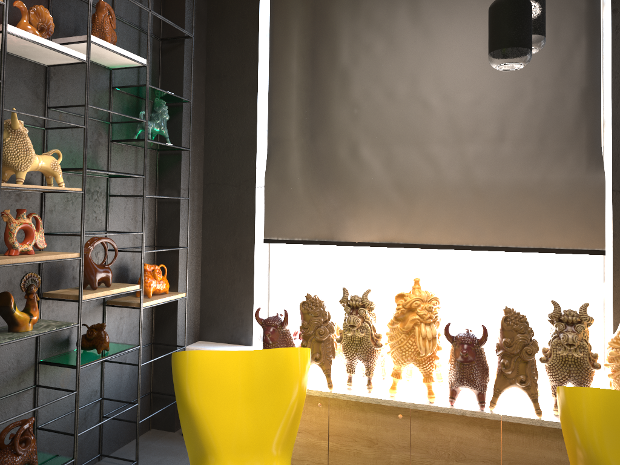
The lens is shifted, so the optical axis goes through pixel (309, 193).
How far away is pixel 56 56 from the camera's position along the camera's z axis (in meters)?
2.69

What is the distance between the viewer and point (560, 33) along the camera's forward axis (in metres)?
3.26

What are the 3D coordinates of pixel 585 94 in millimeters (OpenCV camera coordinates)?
(1643, -594, 3197)

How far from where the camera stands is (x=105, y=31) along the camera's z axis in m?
2.95

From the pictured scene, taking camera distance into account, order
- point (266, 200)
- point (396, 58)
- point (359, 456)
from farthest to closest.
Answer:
point (266, 200) > point (396, 58) > point (359, 456)

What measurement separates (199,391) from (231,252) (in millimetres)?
1623

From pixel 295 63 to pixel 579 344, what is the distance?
2497mm

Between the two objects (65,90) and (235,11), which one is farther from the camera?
(235,11)

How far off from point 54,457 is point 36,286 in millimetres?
876

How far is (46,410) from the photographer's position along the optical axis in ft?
9.39

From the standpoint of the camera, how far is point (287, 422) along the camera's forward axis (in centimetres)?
240

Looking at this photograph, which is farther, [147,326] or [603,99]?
[147,326]

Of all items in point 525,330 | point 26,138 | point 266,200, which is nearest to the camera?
point 26,138

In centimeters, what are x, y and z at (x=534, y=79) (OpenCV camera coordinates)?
(138, -70, 329)

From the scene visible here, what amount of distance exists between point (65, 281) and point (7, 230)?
605 millimetres

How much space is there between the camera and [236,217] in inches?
154

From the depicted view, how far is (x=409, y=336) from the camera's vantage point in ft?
9.16

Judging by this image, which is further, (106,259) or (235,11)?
(235,11)

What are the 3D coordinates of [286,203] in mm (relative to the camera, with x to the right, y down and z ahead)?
(-165, 67, 3787)

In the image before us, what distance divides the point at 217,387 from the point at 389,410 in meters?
1.02

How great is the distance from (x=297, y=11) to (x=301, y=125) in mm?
818

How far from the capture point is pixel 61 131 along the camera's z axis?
295cm

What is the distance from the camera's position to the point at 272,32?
3896 millimetres
